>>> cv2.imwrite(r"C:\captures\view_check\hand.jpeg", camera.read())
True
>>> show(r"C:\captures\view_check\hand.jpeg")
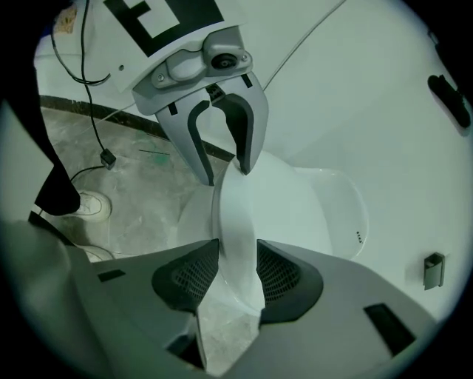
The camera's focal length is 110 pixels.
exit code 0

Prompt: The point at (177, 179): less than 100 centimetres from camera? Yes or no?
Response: Yes.

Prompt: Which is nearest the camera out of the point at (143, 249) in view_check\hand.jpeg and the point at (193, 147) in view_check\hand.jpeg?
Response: The point at (193, 147) in view_check\hand.jpeg.

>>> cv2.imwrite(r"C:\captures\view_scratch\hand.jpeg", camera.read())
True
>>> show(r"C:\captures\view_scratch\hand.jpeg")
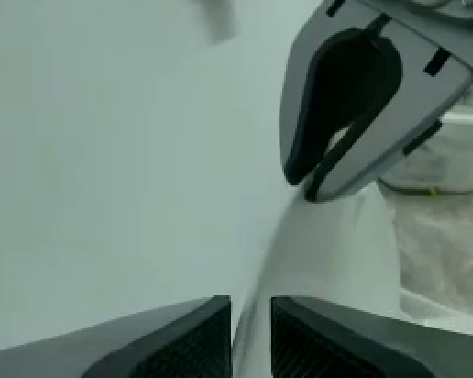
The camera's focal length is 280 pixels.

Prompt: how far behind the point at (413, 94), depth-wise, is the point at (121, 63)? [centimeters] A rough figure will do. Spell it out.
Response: Twenty-seven centimetres.

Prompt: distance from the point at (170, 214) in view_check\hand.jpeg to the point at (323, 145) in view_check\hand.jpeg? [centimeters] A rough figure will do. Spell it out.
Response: One hundred seven centimetres.

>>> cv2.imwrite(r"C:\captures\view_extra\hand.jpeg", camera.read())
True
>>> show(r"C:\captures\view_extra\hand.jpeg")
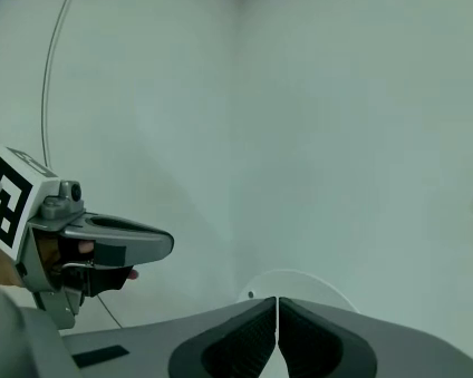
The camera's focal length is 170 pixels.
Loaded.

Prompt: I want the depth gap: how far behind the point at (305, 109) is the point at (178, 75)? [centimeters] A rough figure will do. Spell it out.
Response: Ten centimetres.

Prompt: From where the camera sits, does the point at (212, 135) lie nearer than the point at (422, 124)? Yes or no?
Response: No.

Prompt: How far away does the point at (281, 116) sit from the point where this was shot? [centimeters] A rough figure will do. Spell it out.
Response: Sixty-five centimetres.

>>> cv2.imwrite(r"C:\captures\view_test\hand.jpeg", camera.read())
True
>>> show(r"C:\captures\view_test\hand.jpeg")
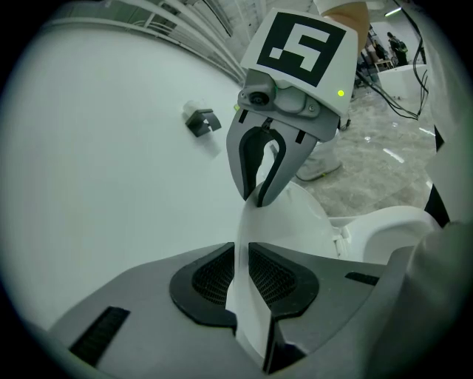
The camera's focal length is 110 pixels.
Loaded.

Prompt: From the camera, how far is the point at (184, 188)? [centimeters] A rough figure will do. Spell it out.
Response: Thirty-nine centimetres.

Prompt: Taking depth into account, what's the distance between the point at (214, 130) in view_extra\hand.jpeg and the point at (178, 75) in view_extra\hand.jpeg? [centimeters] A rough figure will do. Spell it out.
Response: Twenty-nine centimetres.

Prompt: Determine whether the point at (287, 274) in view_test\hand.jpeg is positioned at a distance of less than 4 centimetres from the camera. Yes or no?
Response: No.

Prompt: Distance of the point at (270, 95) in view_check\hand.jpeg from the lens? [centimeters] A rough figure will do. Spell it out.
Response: Forty-three centimetres.

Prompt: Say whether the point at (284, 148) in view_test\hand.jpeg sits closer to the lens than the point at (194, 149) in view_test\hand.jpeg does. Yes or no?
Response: Yes.

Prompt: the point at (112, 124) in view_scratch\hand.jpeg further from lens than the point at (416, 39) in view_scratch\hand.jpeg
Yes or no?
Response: Yes.

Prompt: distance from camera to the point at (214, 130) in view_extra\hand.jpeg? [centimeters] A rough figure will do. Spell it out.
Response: Eighty-one centimetres.

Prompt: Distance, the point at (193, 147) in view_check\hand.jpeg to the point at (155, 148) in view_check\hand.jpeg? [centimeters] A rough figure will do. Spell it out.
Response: Fifty-six centimetres.

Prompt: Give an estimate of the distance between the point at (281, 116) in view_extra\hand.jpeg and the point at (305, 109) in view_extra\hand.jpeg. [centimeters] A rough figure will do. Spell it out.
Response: Ten centimetres.

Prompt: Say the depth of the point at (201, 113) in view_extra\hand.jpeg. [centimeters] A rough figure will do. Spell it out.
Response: Seventy-six centimetres.

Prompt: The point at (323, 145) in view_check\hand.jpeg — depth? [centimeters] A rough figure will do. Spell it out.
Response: Sixty-nine centimetres.

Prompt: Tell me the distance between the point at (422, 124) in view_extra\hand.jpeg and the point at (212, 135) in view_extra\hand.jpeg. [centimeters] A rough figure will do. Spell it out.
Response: Eighty centimetres.

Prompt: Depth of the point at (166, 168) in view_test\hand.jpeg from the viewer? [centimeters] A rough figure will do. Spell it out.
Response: Thirty-six centimetres.

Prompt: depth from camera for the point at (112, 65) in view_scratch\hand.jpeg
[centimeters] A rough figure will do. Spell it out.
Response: Thirty-six centimetres.

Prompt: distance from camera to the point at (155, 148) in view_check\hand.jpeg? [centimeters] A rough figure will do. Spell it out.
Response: Forty-eight centimetres.

